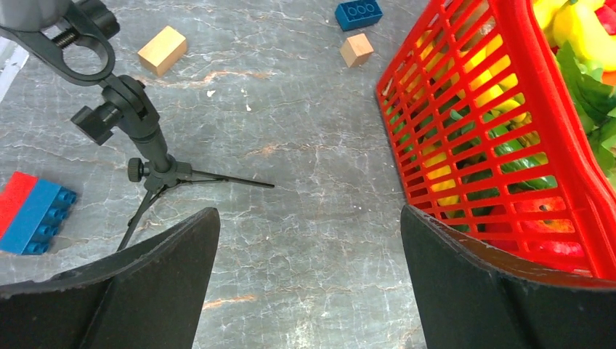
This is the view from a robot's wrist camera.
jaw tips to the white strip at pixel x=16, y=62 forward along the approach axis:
216mm
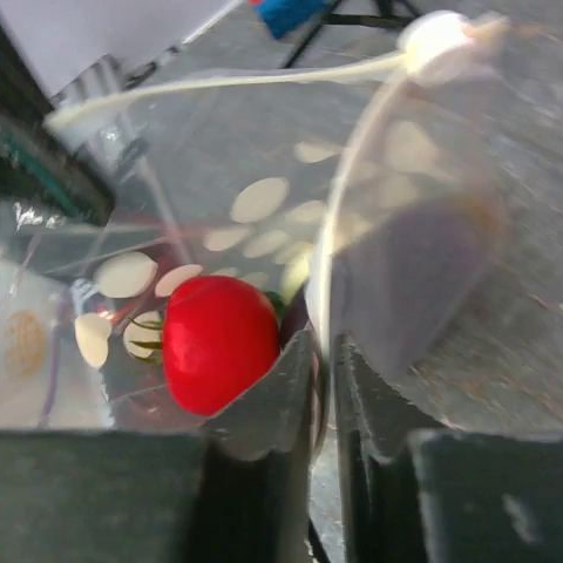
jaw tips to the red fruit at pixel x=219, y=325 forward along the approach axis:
56mm
